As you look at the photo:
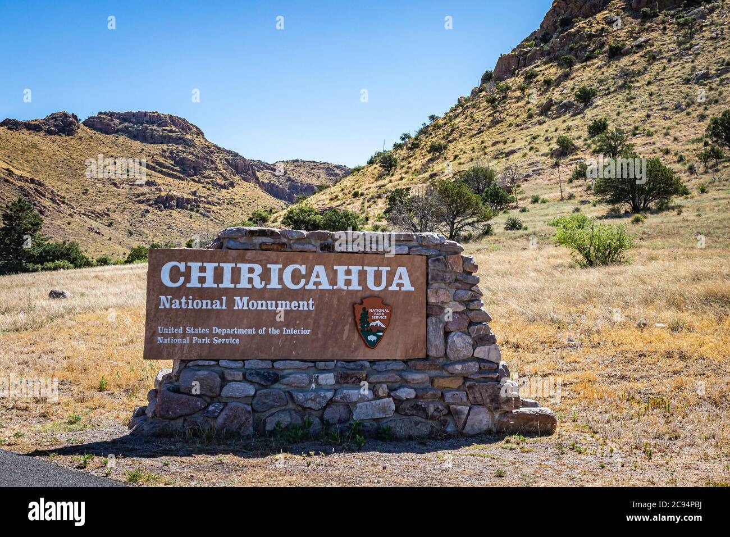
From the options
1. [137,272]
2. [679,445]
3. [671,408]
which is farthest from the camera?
[137,272]

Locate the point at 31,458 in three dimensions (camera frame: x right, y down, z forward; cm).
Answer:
(-344, 195, 503)

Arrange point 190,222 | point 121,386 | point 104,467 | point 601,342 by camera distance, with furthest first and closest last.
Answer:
point 190,222, point 601,342, point 121,386, point 104,467

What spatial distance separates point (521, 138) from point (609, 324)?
47222 mm

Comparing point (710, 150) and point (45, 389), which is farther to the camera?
point (710, 150)

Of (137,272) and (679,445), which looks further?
(137,272)

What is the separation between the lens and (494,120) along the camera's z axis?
62312mm

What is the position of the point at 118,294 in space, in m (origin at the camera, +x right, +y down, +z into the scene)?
(-9.23, 0.96, 18.25)

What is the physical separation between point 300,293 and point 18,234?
42.4 meters

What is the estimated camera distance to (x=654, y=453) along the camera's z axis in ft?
18.6

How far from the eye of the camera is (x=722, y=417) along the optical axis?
22.2 ft

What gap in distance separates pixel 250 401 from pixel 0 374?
6472mm

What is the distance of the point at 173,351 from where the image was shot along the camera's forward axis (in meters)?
5.98

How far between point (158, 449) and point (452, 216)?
2846cm

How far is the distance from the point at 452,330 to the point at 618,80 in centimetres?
6109

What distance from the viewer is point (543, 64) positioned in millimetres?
72062

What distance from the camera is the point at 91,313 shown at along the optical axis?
15.1m

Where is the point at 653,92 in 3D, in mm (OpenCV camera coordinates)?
(29797, -18133, 50406)

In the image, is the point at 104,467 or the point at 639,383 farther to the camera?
the point at 639,383

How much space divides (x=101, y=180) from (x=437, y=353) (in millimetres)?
80893

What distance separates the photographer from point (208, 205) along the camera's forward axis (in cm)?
7612

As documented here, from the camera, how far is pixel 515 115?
200ft

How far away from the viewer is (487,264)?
19891mm
